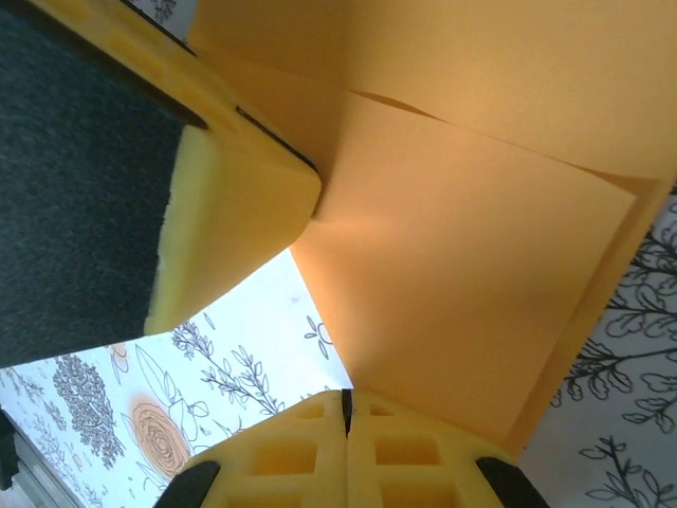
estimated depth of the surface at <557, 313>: 69 mm
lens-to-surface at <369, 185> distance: 81 mm
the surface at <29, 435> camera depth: 263 mm
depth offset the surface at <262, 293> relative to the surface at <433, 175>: 34 mm
